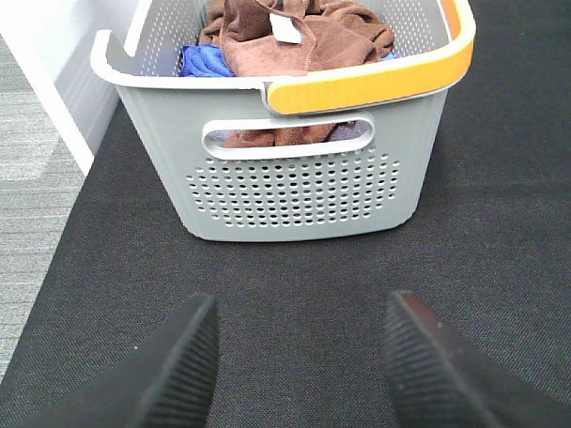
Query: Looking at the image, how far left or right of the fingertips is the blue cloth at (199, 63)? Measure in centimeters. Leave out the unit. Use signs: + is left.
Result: +10.1
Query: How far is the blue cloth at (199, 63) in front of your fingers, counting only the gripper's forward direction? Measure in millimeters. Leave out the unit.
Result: 421
